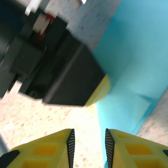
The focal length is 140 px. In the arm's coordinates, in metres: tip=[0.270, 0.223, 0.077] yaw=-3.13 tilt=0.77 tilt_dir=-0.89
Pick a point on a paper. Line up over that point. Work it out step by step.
Paper: pixel (145, 57)
Spot straight below the gripper: (123, 121)
Gap right in the picture ≈ 0.026 m
Gap up in the picture ≈ 0.068 m
Picture right, in the arm's axes = (cos(yaw), sin(yaw)) = (cos(-3.13), sin(-3.13)) = (-1.000, -0.012)
Picture up, in the arm's axes = (-sin(yaw), cos(yaw)) = (0.012, -1.000)
Move = gap right × picture right + gap up × picture up = 0.026 × (-1.000, -0.012) + 0.068 × (0.012, -1.000) = (-0.025, -0.068) m
Goal = tip + move = (0.270, 0.223) + (-0.025, -0.068) = (0.245, 0.155) m
Distance to move = √((-0.025)² + (-0.068)²) = 0.072 m
Lined up to begin with (within 0.02 m)? 0.072 ≥ 0.02, so no
